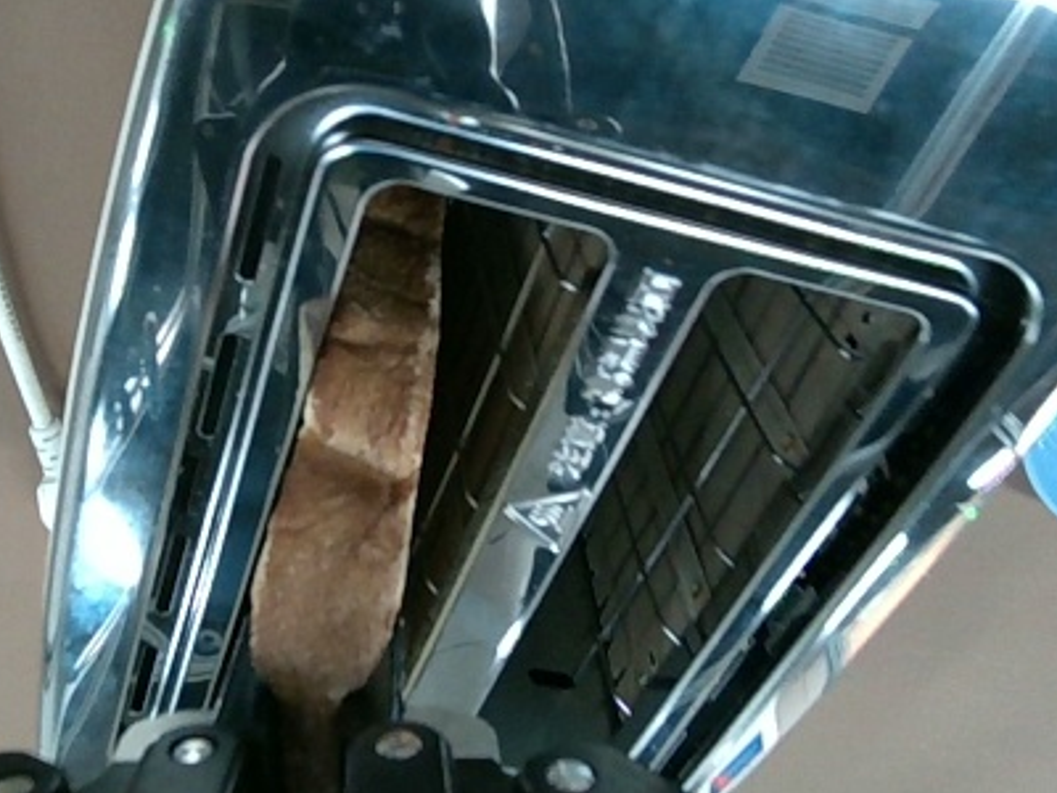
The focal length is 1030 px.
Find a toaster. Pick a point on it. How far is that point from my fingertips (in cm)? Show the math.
Where the fingertips would meet: at (324, 668), depth ≈ 16.4 cm
Toaster: at (799, 136), depth ≈ 13.3 cm
Ahead = object depth - fingertip depth = 13.3 - 16.4 = -3.1 cm
Right of the fingertips ≈ 6.4 cm
Down from the fingertips ≈ -8.1 cm
Straight-line distance = √(ahead² + right² + down²) = √((-3.1)² + 6.4² + (-8.1)²) = 10.8 cm
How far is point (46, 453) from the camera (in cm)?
39.3
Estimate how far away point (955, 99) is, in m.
0.131
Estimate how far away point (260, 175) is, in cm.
13.7
